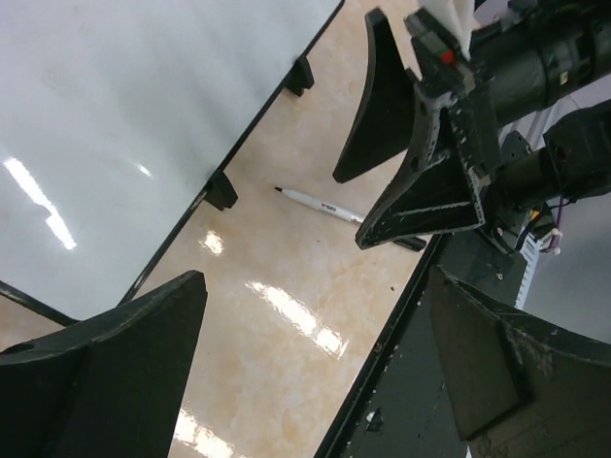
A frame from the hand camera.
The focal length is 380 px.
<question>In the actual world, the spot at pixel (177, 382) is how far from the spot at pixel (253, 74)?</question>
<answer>26 centimetres</answer>
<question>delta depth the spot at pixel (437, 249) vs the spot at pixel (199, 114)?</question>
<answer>14 centimetres</answer>
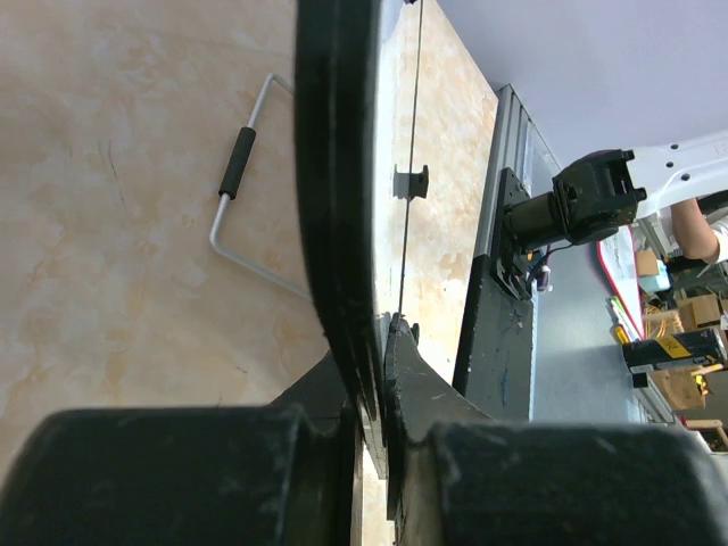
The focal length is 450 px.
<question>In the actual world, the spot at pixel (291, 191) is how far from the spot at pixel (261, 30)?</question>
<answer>13 centimetres</answer>
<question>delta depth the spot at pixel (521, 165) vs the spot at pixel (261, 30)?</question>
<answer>35 centimetres</answer>
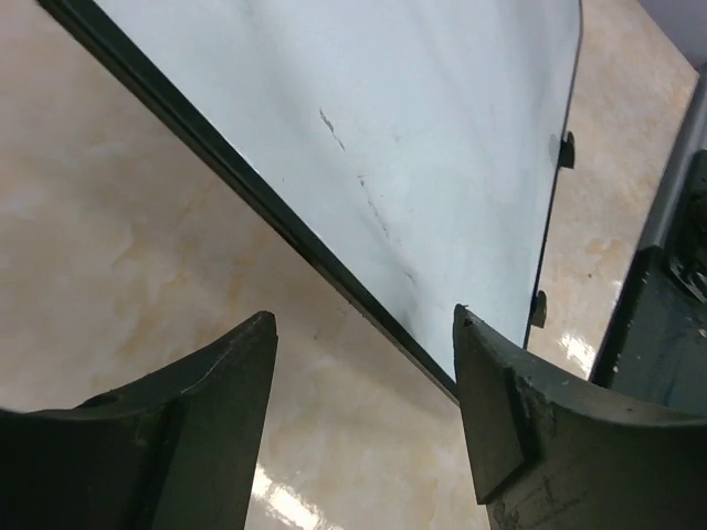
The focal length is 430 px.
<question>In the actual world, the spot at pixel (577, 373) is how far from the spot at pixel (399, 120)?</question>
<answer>27 centimetres</answer>
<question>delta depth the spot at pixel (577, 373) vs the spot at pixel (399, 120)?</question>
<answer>18 centimetres</answer>
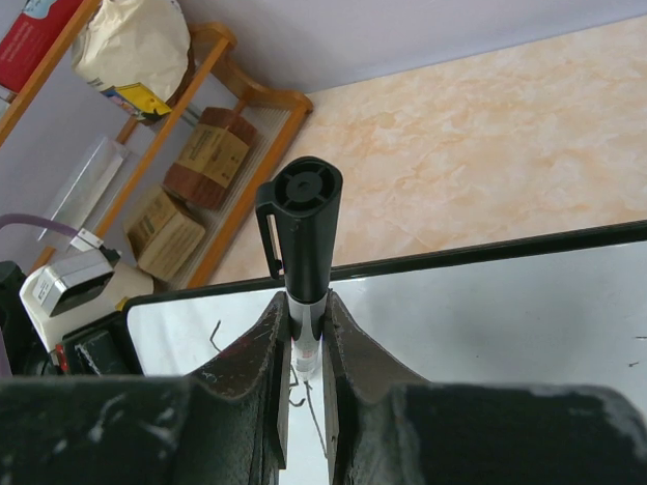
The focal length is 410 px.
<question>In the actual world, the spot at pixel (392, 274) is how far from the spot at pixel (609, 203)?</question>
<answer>26 centimetres</answer>
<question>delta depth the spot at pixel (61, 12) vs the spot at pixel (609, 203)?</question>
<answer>14 centimetres</answer>
